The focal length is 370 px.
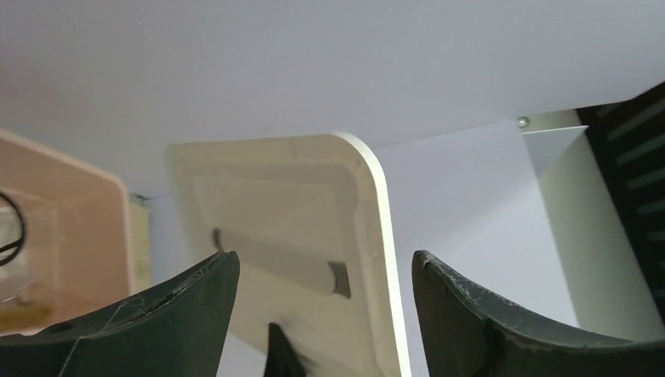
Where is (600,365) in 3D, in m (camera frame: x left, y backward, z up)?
(-0.033, -0.043, -0.022)

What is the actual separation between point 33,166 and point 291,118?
372 millimetres

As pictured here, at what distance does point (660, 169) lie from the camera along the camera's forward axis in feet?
5.61

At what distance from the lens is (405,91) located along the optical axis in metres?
0.63

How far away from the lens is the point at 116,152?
66.3 centimetres

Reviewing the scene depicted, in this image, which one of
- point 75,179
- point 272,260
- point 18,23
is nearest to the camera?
point 272,260

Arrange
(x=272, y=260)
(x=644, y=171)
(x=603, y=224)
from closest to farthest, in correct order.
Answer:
(x=272, y=260) < (x=644, y=171) < (x=603, y=224)

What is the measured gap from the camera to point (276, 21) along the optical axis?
43.4 cm

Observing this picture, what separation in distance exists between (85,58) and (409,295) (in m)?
0.70

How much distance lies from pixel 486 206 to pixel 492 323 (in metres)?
0.82

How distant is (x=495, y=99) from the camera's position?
2.374 ft

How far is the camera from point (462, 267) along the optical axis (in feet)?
2.64

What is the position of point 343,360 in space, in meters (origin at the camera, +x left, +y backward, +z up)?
(-0.008, -0.273, -0.131)

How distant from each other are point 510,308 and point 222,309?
93 mm

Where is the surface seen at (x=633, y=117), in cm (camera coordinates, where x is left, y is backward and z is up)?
(-151.0, -177.4, 35.5)

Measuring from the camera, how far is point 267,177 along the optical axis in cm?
27.5

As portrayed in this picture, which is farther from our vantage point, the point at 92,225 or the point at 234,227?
the point at 92,225

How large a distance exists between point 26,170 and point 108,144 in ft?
0.62

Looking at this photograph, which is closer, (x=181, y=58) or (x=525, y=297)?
(x=181, y=58)

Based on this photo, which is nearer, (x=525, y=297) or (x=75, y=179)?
(x=75, y=179)

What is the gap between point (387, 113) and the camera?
0.70 metres

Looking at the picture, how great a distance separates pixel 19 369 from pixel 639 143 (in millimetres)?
2364

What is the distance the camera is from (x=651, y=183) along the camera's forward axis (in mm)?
1776
